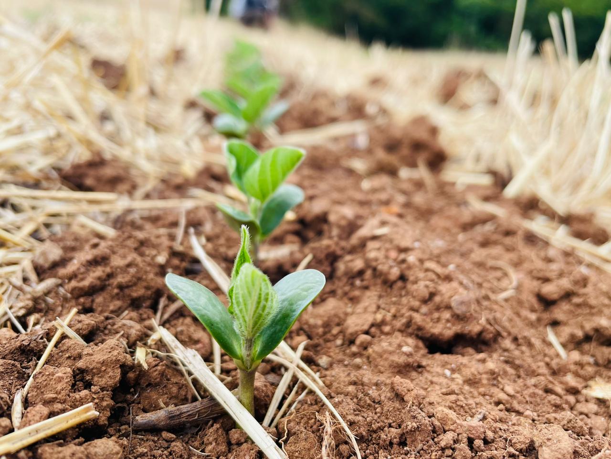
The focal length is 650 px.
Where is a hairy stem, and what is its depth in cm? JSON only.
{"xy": [247, 389], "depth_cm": 20.6}
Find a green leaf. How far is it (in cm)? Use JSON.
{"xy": [288, 307], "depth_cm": 20.2}
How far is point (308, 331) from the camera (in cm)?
24.5
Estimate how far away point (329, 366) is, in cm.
23.0
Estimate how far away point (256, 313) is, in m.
0.19
